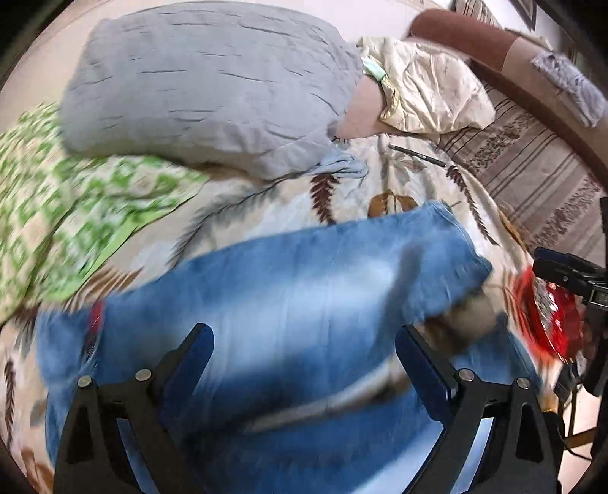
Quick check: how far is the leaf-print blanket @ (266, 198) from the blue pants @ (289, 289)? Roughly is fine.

The actual distance between the leaf-print blanket @ (266, 198) and the blue pants @ (289, 289) is close to 159 millimeters.

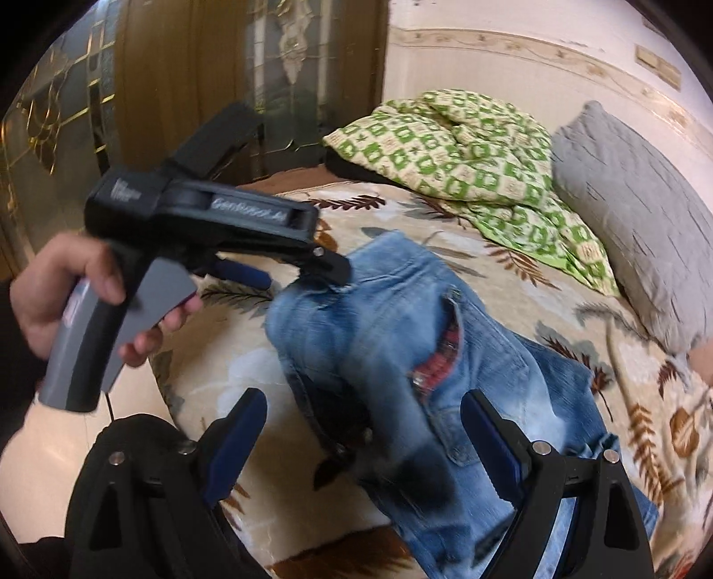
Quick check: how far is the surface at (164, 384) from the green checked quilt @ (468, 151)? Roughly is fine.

The actual distance between the surface at (164, 384) and the green checked quilt @ (468, 151) is close to 609 millimeters.

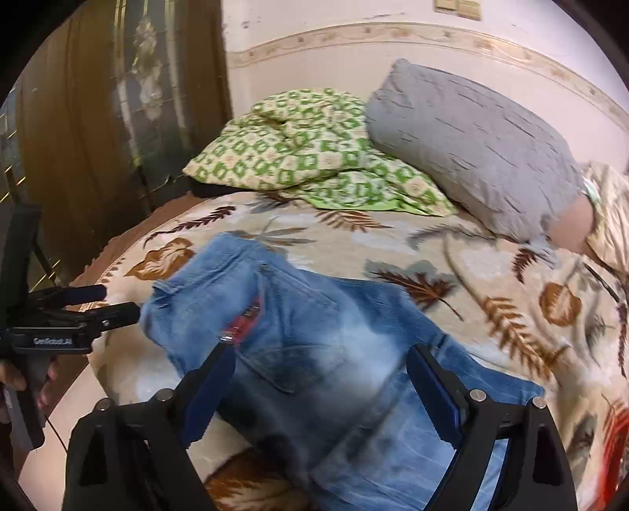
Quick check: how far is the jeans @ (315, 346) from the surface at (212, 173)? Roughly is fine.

The actual distance between the jeans @ (315, 346) and the surface at (212, 173) is close to 528 millimeters.

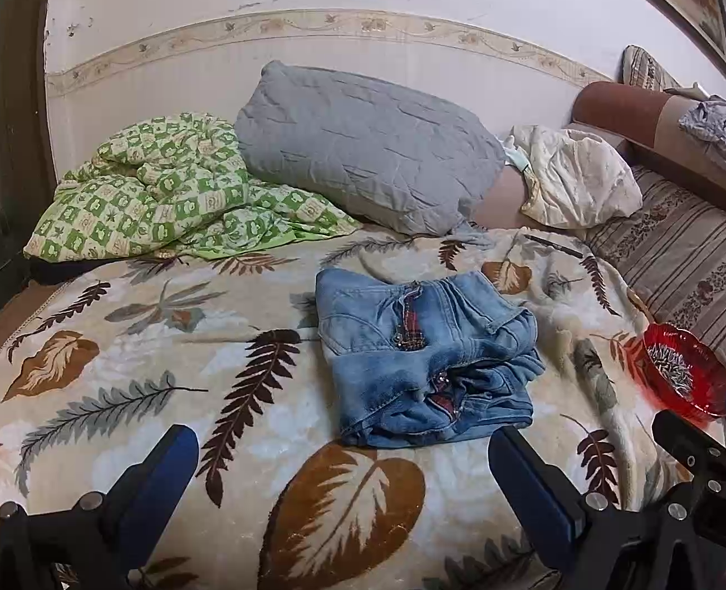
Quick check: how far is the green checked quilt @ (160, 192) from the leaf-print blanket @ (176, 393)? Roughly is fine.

The actual distance between the green checked quilt @ (160, 192) and the leaf-print blanket @ (176, 393) is close to 447 millimeters.

